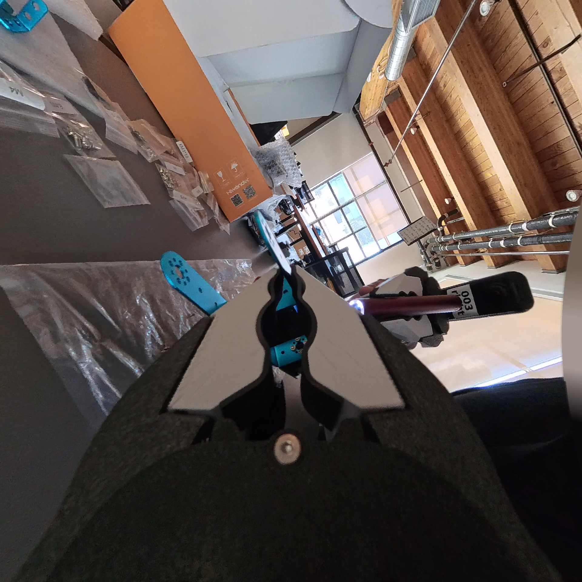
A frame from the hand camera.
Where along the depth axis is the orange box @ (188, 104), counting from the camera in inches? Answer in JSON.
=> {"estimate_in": 13.7}
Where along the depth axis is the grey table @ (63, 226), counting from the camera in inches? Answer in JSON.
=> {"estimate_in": 5.8}
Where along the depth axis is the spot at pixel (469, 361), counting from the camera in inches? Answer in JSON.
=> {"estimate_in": 96.2}
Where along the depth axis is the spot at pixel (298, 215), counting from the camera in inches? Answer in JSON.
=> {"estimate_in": 94.0}
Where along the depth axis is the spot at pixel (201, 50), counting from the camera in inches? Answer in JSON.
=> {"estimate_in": 12.8}
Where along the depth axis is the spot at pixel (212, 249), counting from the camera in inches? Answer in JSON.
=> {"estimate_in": 12.3}
